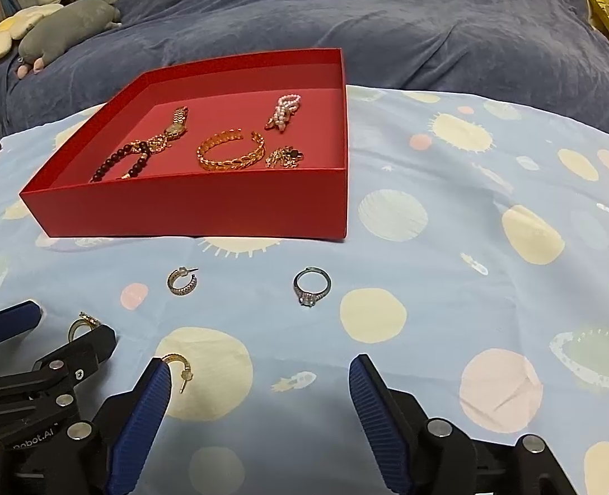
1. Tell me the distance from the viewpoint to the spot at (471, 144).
About 11.2 inches.
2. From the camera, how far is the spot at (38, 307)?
About 6.9 inches.
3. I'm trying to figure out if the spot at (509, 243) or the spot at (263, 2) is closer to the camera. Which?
The spot at (509, 243).
